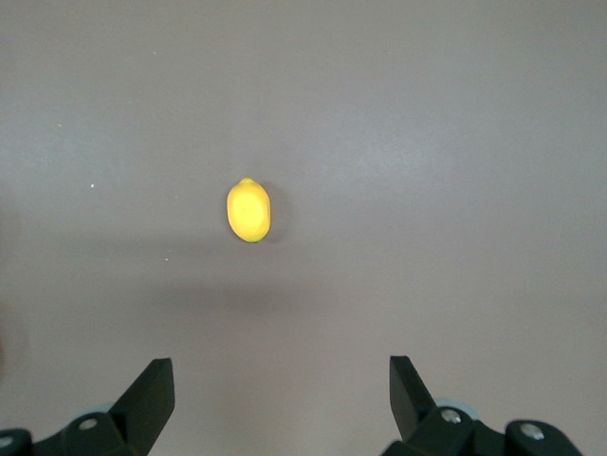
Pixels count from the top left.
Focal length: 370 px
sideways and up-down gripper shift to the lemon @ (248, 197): 66 mm to the left and 64 mm up
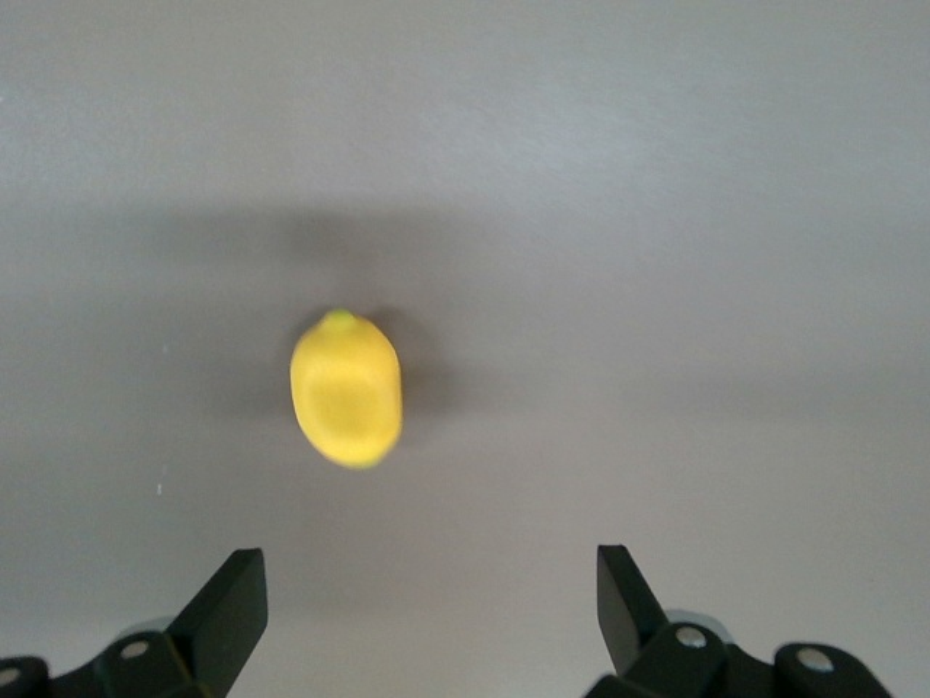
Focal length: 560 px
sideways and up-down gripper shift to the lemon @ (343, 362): 55 mm to the left and 37 mm up
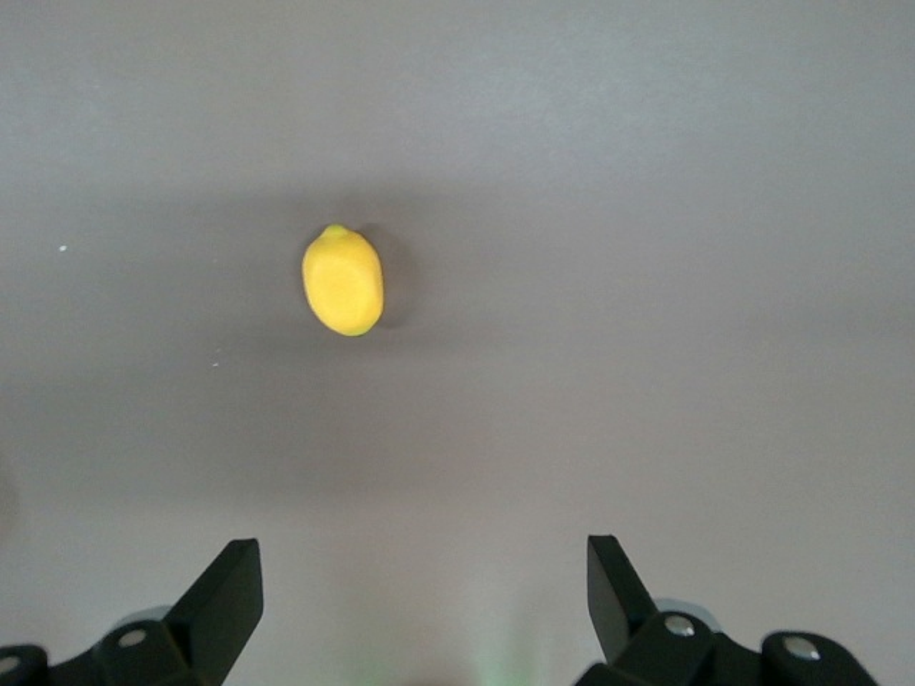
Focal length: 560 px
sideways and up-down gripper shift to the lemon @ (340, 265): 80 mm to the left and 91 mm up
